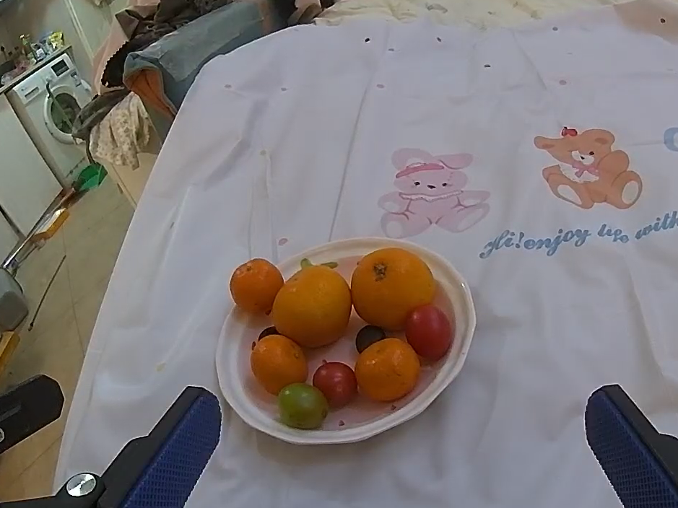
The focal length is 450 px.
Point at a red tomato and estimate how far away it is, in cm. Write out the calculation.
Pixel: (426, 325)
Opposite edges: (412, 311), (446, 352)
Size in pixels = √((446 − 412)² + (352 − 311)²) = 53 px
Real size ≈ 3.6 cm
Depth = focal length × real size / size in pixels = 450 × 3.6 / 53 = 30.6 cm
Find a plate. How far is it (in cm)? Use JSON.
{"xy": [233, 335], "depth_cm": 33.8}
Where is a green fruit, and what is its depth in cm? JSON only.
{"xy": [302, 403], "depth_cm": 26.7}
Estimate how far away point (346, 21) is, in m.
0.838
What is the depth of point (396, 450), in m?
0.262
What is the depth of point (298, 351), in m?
0.307
